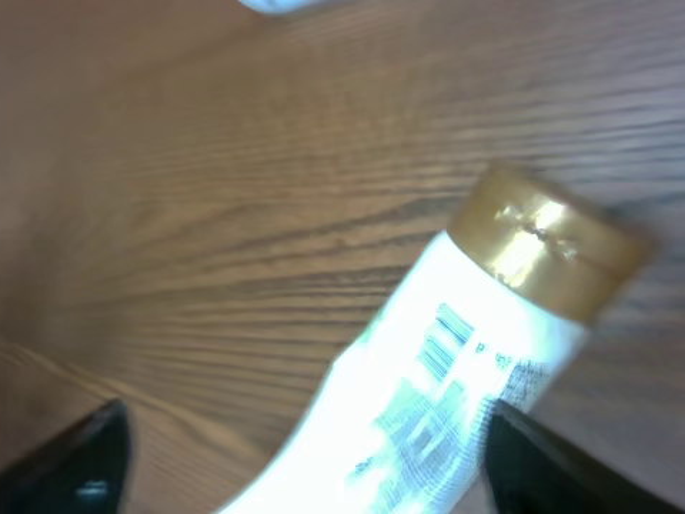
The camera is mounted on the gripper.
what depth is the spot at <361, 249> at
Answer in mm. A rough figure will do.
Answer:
around 201 millimeters
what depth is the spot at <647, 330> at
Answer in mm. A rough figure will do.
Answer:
around 148 millimeters
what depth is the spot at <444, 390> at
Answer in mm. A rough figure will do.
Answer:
around 139 millimeters
